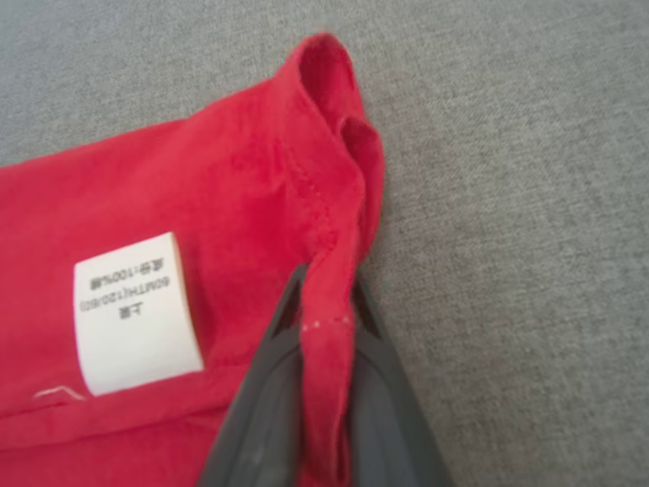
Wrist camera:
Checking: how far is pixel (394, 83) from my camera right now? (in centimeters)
about 12.3 centimeters
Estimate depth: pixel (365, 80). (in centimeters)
about 12.6 centimeters
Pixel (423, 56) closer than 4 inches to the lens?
no
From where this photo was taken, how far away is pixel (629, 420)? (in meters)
about 0.076 meters
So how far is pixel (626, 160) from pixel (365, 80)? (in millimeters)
about 73 millimeters
